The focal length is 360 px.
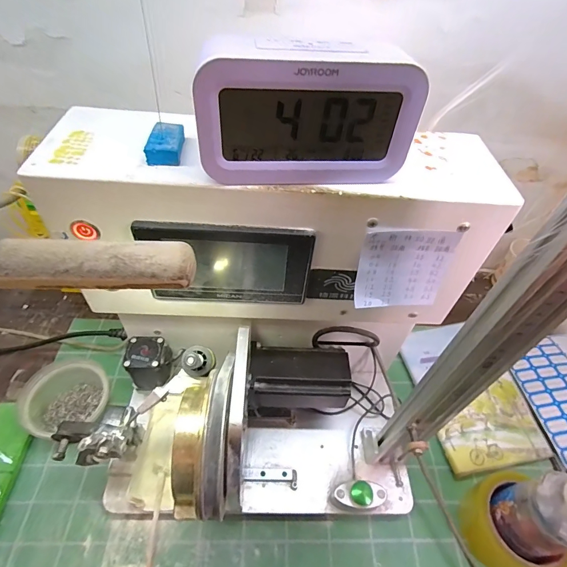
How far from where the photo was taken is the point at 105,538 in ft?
1.287

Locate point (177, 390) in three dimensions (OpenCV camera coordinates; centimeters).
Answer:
(-9.8, 9.9, 33.3)

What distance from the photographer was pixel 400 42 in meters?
0.423

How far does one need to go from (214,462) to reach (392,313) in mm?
212

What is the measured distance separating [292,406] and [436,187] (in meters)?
0.334

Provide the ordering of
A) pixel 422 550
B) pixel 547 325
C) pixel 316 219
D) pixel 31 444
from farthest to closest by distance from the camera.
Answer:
pixel 31 444 → pixel 422 550 → pixel 316 219 → pixel 547 325

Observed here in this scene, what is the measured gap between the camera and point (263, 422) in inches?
18.13

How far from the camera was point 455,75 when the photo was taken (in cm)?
44.9

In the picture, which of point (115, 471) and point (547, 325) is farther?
point (115, 471)

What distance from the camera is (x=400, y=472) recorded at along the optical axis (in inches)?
17.08

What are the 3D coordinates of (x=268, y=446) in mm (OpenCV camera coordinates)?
(-18, 203, 448)

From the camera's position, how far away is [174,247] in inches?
7.26

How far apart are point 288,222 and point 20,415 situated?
1.386ft

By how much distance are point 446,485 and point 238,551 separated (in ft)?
0.858

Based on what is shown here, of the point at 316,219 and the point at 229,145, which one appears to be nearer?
the point at 229,145

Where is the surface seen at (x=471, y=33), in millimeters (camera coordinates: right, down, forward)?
(217, -289, 417)

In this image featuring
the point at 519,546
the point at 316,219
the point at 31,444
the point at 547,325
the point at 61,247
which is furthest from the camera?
the point at 31,444

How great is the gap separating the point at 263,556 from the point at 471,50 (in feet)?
2.057

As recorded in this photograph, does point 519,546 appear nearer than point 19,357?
Yes

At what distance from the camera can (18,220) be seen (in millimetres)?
309

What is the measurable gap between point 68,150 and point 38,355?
0.398 m

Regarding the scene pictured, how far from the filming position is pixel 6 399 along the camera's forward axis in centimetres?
49.1

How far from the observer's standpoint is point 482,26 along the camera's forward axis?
0.415 m
